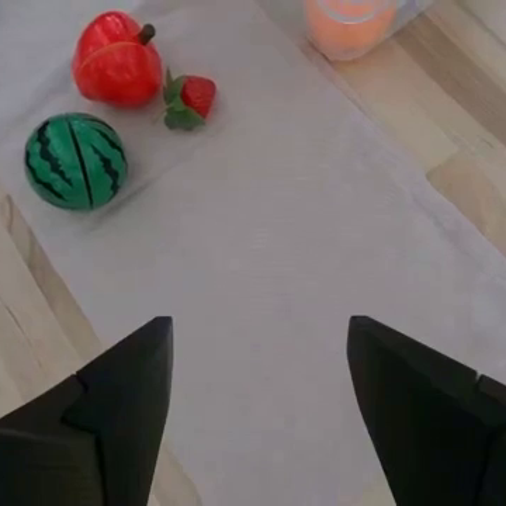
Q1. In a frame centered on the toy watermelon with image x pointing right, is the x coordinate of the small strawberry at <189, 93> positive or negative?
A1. positive

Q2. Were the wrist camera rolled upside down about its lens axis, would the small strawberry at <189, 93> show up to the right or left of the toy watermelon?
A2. left

